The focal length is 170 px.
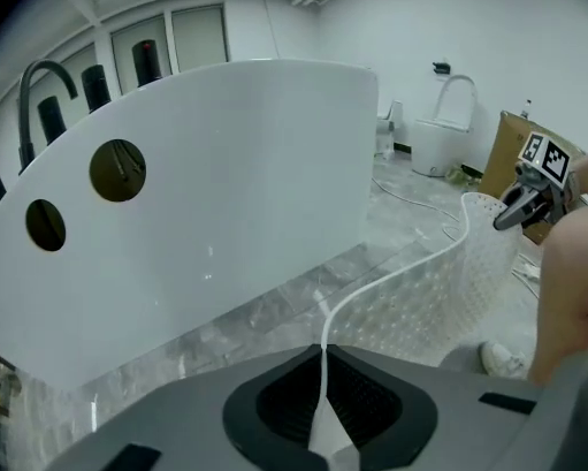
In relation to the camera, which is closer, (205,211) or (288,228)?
(205,211)

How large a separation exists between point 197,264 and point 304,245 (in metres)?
0.296

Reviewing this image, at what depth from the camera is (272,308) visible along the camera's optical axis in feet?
1.654

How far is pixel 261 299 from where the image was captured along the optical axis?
53.3cm

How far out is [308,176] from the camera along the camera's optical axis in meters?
0.419

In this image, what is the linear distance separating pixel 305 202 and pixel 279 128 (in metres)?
0.186

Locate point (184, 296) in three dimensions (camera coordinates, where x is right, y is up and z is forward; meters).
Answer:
(-0.288, -0.149, 0.406)

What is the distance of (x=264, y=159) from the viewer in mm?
351

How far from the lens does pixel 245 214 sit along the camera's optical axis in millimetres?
393

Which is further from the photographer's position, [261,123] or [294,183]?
[294,183]

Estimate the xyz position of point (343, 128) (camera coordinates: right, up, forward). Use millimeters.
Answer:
(113, 267, 389)

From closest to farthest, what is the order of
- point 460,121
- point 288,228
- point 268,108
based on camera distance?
point 268,108 → point 288,228 → point 460,121

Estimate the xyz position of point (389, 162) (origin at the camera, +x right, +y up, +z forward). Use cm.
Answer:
(94.3, 77.0, 157.1)

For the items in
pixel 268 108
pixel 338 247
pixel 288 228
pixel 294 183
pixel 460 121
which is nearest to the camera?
pixel 268 108

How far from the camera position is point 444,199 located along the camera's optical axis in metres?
0.916

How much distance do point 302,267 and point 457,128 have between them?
1680mm

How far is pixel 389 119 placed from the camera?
1632 mm

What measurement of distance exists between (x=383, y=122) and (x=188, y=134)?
2.081 m

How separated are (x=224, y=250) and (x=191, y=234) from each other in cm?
8.6

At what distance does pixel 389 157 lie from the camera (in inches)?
67.05

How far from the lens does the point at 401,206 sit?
34.28 inches

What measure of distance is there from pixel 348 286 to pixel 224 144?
498 millimetres

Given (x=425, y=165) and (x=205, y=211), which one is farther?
(x=425, y=165)
